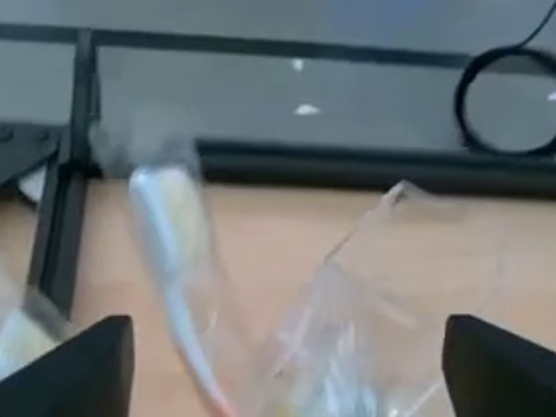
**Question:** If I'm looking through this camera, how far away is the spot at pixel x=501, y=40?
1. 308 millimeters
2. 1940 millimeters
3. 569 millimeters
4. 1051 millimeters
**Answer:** 2

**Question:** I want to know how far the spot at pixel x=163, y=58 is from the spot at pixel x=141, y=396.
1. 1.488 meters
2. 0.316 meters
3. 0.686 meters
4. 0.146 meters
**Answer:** 1

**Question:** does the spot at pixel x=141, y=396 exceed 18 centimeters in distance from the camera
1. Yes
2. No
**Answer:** 1

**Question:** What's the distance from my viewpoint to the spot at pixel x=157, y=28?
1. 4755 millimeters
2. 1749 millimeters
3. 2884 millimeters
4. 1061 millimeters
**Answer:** 2

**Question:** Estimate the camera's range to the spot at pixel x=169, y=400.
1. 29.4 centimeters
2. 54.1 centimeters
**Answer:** 1

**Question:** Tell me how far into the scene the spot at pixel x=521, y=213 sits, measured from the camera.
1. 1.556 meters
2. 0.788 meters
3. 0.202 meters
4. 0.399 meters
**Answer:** 4

